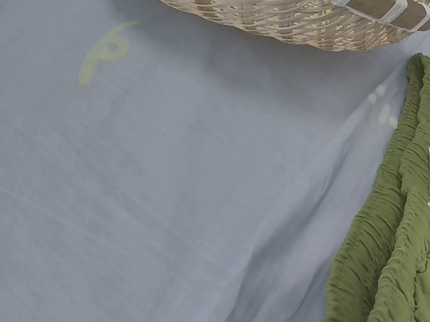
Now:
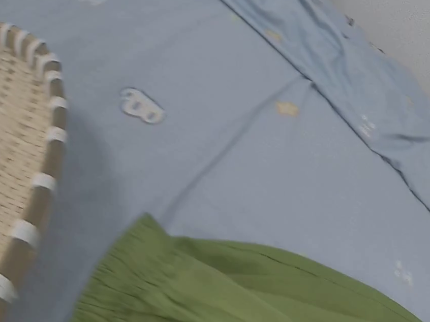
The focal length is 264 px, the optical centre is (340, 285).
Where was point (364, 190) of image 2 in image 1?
out of view
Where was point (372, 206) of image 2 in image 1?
out of view
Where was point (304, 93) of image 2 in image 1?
out of view
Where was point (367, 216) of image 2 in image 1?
out of view
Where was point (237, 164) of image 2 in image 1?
out of view
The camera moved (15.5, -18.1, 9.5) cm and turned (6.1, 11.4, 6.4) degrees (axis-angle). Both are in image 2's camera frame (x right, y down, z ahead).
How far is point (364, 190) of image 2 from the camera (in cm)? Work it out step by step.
Same point in image 1: out of view, so can't triangulate
Depth ~ 40.1 cm
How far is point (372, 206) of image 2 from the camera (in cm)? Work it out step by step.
Same point in image 1: out of view, so can't triangulate
Depth ~ 40.5 cm
